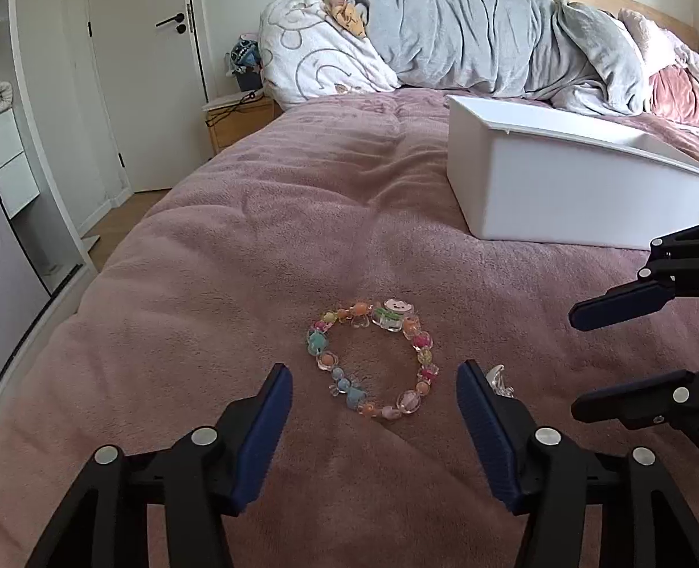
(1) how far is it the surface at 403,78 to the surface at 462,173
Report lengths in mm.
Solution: 698 mm
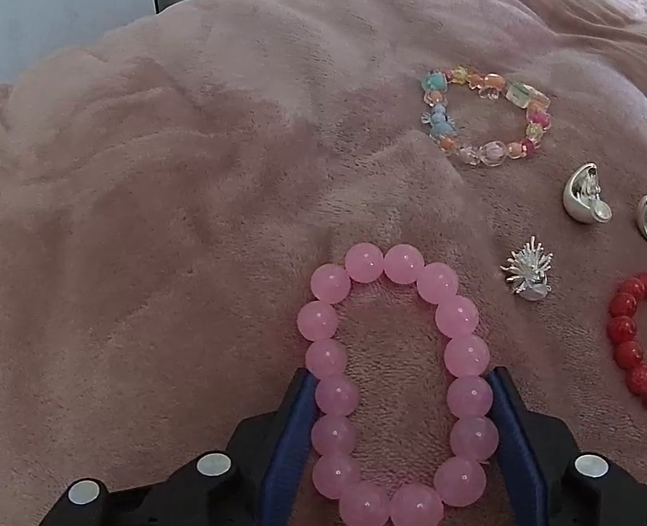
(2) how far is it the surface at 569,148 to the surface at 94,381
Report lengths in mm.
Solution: 208 mm
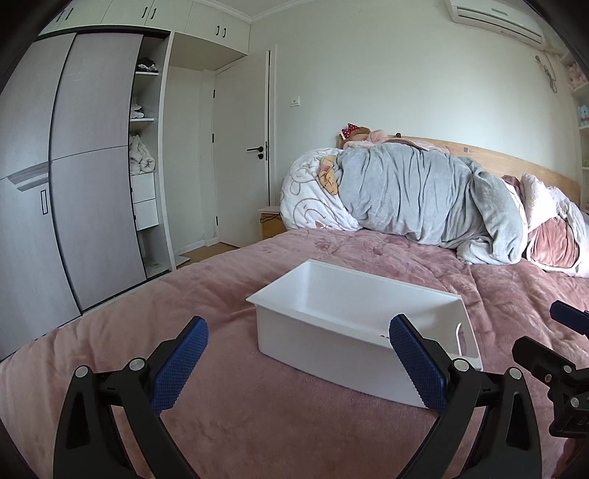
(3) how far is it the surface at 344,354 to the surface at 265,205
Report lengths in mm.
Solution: 1874 mm
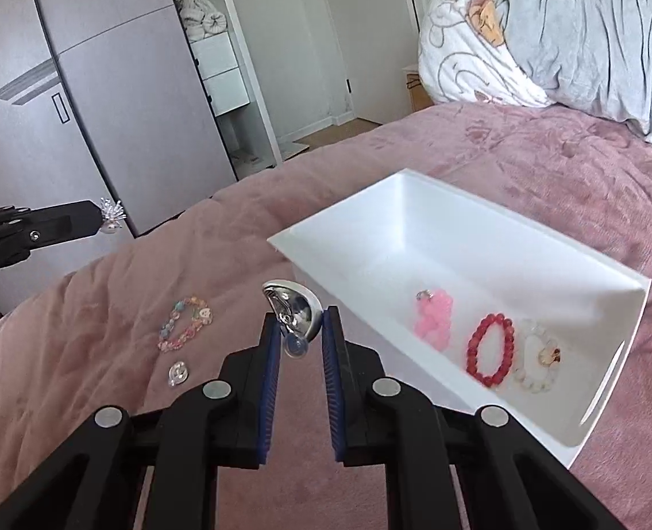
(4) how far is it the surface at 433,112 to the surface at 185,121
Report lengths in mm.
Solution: 1206 mm
